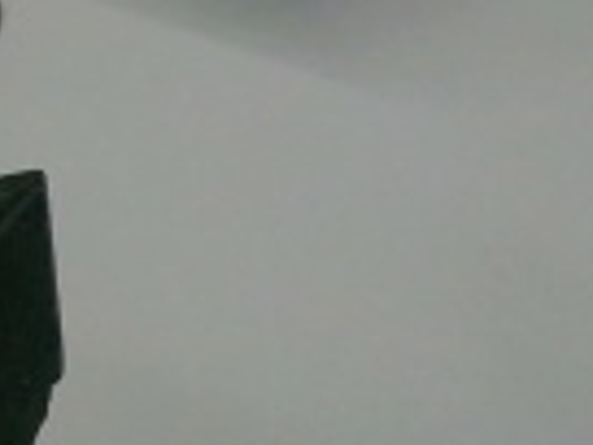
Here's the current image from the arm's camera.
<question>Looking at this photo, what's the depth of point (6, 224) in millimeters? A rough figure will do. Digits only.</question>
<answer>82</answer>
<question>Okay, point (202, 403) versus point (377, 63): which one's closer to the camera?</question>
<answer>point (202, 403)</answer>
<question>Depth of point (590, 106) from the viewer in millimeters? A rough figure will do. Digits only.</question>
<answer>251</answer>
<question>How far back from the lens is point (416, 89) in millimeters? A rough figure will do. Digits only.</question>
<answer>265</answer>
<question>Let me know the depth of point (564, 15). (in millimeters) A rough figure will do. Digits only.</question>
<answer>285</answer>
